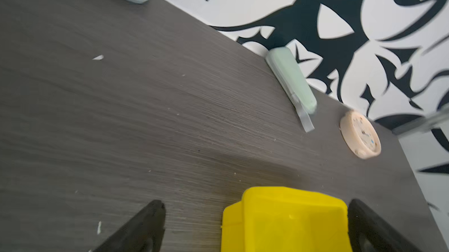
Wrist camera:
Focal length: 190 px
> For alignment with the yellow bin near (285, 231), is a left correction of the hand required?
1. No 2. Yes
1.
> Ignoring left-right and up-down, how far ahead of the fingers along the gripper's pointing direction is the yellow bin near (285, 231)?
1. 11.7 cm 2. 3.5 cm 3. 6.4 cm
1.
